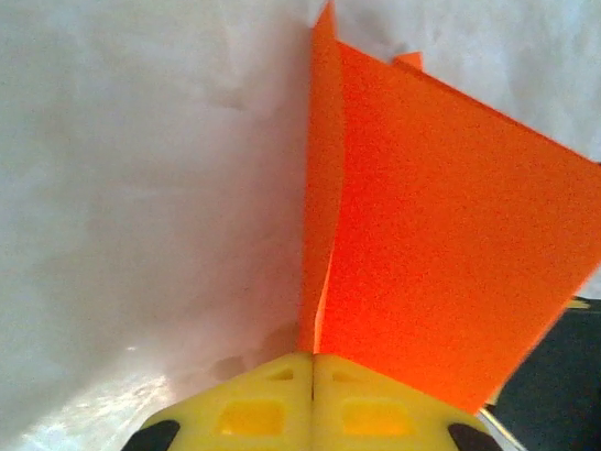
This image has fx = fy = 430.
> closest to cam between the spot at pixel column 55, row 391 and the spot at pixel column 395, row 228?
the spot at pixel column 55, row 391
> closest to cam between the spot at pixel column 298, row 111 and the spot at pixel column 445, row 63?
the spot at pixel column 298, row 111
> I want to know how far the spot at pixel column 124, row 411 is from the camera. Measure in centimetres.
9.8 cm
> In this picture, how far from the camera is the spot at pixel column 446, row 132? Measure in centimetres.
11.0 cm
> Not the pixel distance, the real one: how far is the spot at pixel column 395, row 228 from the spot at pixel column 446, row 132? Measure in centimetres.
2.8 cm
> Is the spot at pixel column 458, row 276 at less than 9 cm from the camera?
no
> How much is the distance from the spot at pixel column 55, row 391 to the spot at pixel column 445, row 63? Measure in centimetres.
15.6 cm
